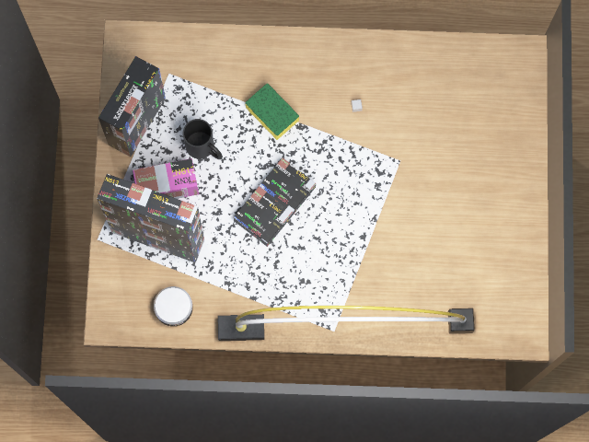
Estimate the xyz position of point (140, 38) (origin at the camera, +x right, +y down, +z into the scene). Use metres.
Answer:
(-0.356, -0.422, 3.580)

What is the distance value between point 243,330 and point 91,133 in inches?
41.13

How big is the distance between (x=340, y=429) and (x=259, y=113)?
2.432ft

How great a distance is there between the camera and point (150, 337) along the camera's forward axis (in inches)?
134.50

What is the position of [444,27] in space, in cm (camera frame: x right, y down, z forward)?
(41.6, -53.6, 429.0)

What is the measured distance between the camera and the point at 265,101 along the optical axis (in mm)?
3505

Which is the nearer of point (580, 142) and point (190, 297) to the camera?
point (190, 297)

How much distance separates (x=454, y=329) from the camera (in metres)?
3.39

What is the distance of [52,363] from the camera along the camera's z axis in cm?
405.7

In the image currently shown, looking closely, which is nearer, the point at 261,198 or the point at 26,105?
the point at 261,198

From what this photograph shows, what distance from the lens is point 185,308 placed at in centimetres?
339.7

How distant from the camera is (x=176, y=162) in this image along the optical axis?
342.9cm

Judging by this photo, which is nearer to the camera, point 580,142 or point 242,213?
point 242,213

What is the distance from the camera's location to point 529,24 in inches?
169.08

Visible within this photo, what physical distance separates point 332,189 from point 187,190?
1.082 feet

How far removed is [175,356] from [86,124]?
683 millimetres

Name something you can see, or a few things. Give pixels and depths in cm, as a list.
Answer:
- mug (200, 140): 351.7 cm
- box (152, 218): 315.9 cm

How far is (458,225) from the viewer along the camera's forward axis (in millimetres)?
3484
